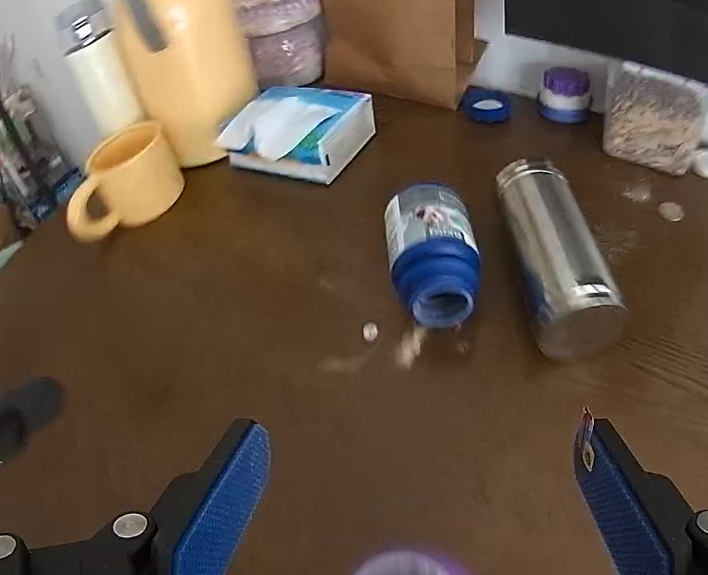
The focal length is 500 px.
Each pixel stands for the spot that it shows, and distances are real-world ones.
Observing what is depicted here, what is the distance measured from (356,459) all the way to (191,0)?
0.450 metres

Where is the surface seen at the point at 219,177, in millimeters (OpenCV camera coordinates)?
(-152, -121, 529)

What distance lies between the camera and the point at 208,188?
1.706 ft

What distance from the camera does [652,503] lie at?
72 millimetres

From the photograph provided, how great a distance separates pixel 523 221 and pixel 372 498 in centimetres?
21.2

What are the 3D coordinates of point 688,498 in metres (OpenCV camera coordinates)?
(0.195, 0.128, 0.227)

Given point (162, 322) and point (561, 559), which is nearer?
point (561, 559)

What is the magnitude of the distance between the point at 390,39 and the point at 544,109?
7.74 inches

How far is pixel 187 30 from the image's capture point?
0.438m

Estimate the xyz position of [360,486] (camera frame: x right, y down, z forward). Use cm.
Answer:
(0.2, 12.0, 28.1)

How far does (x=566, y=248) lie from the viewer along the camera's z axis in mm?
296

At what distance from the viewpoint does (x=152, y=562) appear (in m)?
0.071

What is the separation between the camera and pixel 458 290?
0.309 m

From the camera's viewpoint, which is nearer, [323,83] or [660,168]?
[660,168]

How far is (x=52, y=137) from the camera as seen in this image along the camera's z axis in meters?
1.639

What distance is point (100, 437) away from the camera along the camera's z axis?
33.7 centimetres

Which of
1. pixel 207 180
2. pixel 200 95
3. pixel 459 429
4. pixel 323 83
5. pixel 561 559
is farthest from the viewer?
pixel 323 83

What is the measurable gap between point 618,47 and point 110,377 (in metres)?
0.503

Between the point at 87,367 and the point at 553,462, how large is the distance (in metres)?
0.374

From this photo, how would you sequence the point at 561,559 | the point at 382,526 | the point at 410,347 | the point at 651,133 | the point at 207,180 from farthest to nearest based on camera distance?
the point at 207,180, the point at 651,133, the point at 410,347, the point at 382,526, the point at 561,559

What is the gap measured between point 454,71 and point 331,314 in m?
0.323

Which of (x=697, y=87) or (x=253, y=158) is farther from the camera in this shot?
(x=253, y=158)

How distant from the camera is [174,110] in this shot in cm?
49.4
